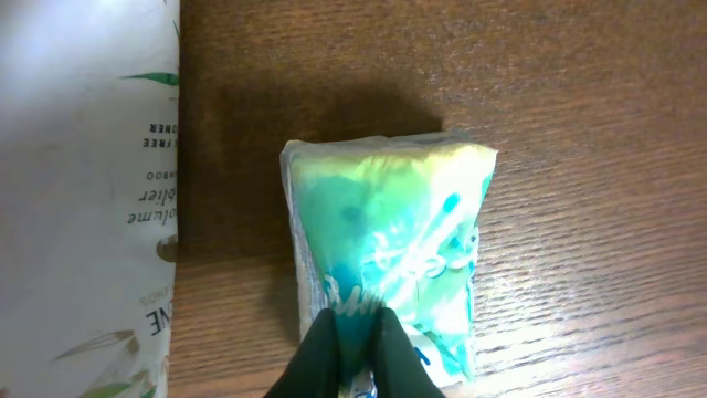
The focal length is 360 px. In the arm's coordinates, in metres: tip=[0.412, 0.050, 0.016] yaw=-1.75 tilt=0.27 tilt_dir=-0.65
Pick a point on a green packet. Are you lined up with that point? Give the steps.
Green packet: at (383, 192)
Spot straight below the gripper: (349, 329)
Offset right in the picture ≈ 0.006 m
Offset up in the picture ≈ 0.038 m
Picture right, in the arm's axes = (cos(yaw), sin(yaw)) = (cos(-1.75), sin(-1.75)) = (-0.178, -0.984)
Picture up, in the arm's axes = (-sin(yaw), cos(yaw)) = (0.984, -0.178)
Move = offset right × picture right + offset up × picture up = 0.006 × (-0.178, -0.984) + 0.038 × (0.984, -0.178) = (0.036, -0.013) m
Target = tip + move = (0.412, 0.050) + (0.036, -0.013) = (0.448, 0.037) m
Distance to move = √(0.036² + (-0.013)²) = 0.038 m
Lined up (within 0.02 m)? 0.038 ≥ 0.02, so no
